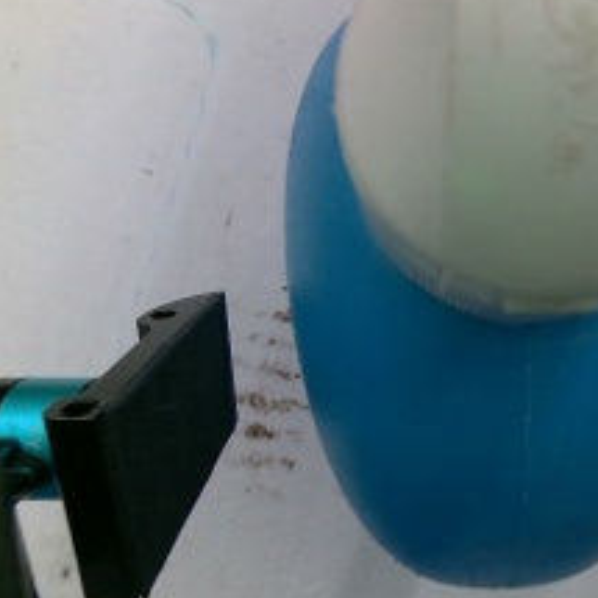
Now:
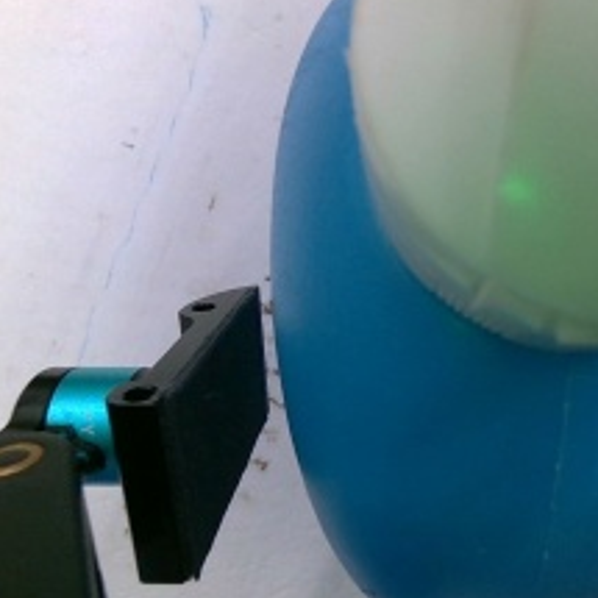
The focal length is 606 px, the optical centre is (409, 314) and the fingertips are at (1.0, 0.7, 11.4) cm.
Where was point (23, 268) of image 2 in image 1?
[58, 292]
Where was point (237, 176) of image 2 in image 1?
[251, 194]
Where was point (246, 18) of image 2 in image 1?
[250, 44]
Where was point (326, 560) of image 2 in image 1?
[353, 550]
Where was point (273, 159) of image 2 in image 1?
[284, 176]
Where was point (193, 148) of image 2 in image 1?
[208, 170]
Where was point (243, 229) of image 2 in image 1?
[259, 243]
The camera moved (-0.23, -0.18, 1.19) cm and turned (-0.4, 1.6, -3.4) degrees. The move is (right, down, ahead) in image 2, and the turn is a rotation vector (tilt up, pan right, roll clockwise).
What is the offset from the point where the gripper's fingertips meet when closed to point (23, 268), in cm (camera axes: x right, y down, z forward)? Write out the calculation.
Match in image 1: (58, 292)
Lens distortion: small
Without the rotation = (58, 292) rotated by (0.4, -1.6, 3.4) degrees = (37, 266)
Disparity in x = 37 - 23 = 14 px
Pixels from centre = 37 - 409 = -372 px
Depth = (focal length * move right - pixels from centre * move ahead) / disparity = (606 * (-0.23) - (-372) * 1.19) / 14 = (-139.38 - (-442.68)) / 14 = 303.3 / 14 = 21.7 cm
Right of the camera: about -14.0 cm
Down from the camera: about -1.7 cm
Offset = (right, down, depth) - fingertips = (-14.0, -1.7, 21.7) - (1.0, 0.7, 11.4) = (-15.0, -2.4, 10.3) cm
Between the fingers? no
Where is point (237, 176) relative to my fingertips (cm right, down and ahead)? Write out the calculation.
Match in image 1: (251, 194)
Lens distortion: small
Without the rotation = (251, 194) rotated by (0.4, -1.6, 3.4) degrees = (240, 179)
Disparity in x = 240 - 237 = 3 px, too small to triangulate
Estimated depth: about 22.7 cm
Right of the camera = (x - centre x) * depth / focal length = (237 - 409) * 22.7 / 606 = -6.4 cm
Down from the camera = (y - centre y) * depth / focal length = (176 - 314) * 22.7 / 606 = -5.2 cm
Offset = (right, down, depth) - fingertips = (-6.4, -5.2, 22.7) - (1.0, 0.7, 11.4) = (-7.4, -5.9, 11.3) cm
Between the fingers? no
